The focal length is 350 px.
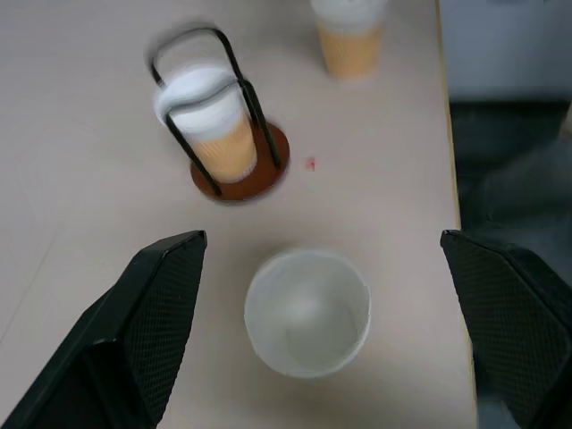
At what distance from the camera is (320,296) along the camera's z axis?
268 millimetres

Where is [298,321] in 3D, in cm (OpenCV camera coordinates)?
(0.9, 8.3, 27.6)

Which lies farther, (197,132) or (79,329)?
(197,132)

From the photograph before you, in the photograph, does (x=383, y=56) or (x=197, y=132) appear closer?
(x=197, y=132)

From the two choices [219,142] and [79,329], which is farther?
[219,142]

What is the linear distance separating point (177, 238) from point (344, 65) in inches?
12.85

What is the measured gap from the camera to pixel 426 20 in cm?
40.8

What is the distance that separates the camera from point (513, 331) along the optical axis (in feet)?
0.23

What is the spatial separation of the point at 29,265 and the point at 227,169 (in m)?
0.24

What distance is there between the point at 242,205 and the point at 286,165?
0.191 ft

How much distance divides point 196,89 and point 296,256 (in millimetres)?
168

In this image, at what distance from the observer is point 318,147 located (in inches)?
14.11

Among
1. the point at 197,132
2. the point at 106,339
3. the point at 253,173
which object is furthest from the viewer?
the point at 253,173

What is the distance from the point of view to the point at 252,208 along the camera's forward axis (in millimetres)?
343

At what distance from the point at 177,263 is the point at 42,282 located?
0.35 meters

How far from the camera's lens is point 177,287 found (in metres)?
0.08

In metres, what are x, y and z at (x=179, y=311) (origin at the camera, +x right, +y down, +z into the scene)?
(-0.025, 0.022, 0.082)

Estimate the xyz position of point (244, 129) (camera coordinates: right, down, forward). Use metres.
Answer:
(-0.036, -0.074, 0.301)

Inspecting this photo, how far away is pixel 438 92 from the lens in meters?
0.36

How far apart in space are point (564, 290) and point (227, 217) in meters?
0.30

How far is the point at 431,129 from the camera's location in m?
0.34

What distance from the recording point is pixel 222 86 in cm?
28.3

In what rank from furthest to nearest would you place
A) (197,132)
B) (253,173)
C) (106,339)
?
1. (253,173)
2. (197,132)
3. (106,339)
